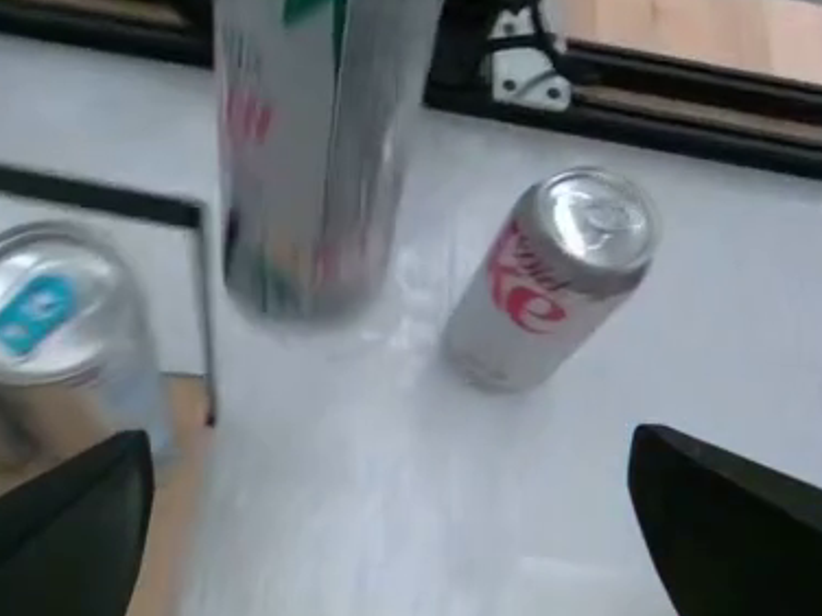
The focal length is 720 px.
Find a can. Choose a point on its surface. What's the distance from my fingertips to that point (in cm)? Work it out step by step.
Where the fingertips would meet: at (394, 478), depth ~ 10.9 cm
Can: at (560, 271), depth ~ 29.5 cm
Ahead = object depth - fingertip depth = 29.5 - 10.9 = 18.6 cm
Right of the fingertips ~ 8.7 cm
Down from the fingertips ~ -5.3 cm
Total distance = sqrt(ahead**2 + right**2 + down**2) = sqrt(18.6**2 + 8.7**2 + (-5.3)**2) = 21.2 cm
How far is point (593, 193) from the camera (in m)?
0.302
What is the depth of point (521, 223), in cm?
30.7
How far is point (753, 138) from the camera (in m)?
0.482
